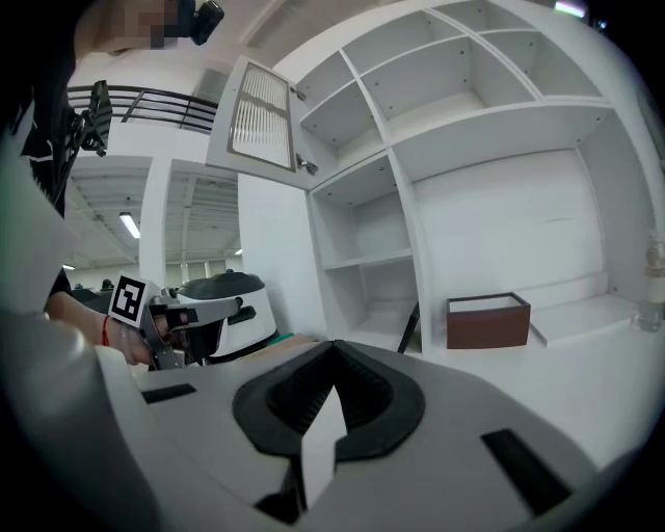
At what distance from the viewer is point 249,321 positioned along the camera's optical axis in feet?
2.606

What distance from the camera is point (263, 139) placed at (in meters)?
0.362

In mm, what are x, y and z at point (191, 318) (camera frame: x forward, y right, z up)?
(162, -192, -71)

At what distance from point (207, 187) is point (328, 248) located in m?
2.637

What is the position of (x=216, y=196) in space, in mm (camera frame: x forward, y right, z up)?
(2222, -2044, 1191)

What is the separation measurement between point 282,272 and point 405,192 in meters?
0.942

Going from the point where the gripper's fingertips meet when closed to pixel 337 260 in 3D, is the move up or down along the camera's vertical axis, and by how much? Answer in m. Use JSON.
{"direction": "up", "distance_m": 0.071}

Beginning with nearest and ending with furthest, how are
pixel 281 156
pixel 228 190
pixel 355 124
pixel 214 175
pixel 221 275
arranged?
pixel 281 156, pixel 355 124, pixel 221 275, pixel 214 175, pixel 228 190

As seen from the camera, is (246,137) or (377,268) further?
(377,268)

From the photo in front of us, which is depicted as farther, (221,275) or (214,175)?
(214,175)

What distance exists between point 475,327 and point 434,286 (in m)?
0.226

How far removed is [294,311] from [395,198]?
2.897ft

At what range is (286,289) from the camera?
1.050m

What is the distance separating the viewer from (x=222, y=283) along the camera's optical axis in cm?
72.6

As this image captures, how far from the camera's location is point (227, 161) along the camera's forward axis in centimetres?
28.1

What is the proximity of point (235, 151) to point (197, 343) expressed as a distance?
0.420m

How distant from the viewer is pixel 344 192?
494 millimetres

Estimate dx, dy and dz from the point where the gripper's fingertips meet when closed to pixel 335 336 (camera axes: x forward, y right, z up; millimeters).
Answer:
(371, 9, -173)

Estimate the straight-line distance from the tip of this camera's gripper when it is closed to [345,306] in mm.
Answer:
437

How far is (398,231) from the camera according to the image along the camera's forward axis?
0.549 metres

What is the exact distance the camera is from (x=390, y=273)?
23.06 inches

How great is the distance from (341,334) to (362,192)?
0.490 meters

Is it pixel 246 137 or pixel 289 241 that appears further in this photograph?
pixel 289 241

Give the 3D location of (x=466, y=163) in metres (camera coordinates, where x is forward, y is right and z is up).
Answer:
(0.362, 0.421, 0.327)

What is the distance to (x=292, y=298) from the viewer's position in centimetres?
101.2

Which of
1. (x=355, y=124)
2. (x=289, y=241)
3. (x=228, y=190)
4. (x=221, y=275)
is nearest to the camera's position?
(x=355, y=124)

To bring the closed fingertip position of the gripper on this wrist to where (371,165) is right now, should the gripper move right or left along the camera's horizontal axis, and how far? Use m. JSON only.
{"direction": "right", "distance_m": 0.102}
